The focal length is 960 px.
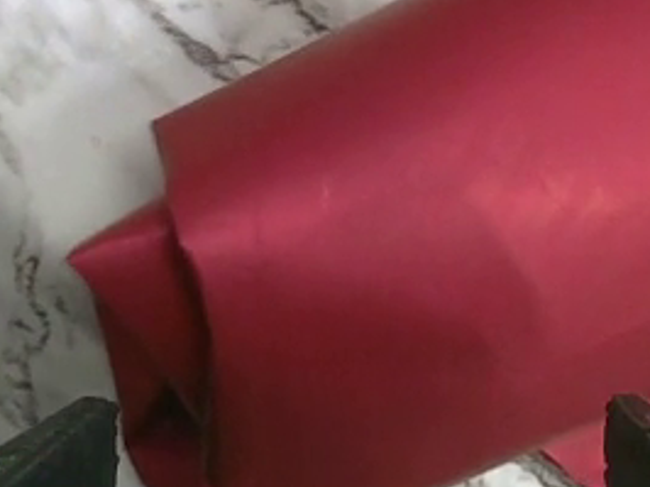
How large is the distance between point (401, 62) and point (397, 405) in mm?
55

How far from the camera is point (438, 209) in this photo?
0.149 m

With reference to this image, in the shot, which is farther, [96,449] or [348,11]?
[348,11]

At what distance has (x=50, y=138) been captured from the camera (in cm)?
17.5

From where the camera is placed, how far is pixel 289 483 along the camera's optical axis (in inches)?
6.08

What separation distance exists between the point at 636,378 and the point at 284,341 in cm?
6.7

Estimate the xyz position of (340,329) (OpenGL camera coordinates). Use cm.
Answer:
(0.3, -1.3, -14.7)

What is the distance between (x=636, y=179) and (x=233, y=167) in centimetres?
6.5

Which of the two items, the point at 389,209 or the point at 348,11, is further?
the point at 348,11

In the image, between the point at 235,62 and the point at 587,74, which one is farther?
the point at 235,62

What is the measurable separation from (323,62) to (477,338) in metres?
0.051

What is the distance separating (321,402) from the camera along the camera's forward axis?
0.486ft

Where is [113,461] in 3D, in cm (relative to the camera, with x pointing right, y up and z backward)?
(-3.2, -3.3, -14.8)

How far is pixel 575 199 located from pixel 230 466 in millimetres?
70

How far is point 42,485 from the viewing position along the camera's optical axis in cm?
11.8

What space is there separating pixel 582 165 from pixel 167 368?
7.4 cm

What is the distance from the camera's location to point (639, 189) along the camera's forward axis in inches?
6.09

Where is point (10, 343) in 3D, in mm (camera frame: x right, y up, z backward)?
(-57, -18, -178)

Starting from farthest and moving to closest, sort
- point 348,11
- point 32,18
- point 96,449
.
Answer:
point 348,11 > point 32,18 > point 96,449

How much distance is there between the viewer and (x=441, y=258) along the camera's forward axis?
0.491ft

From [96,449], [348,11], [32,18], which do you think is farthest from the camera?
[348,11]

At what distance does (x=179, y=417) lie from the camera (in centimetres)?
18.1

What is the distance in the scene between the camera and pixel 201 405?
0.153 metres
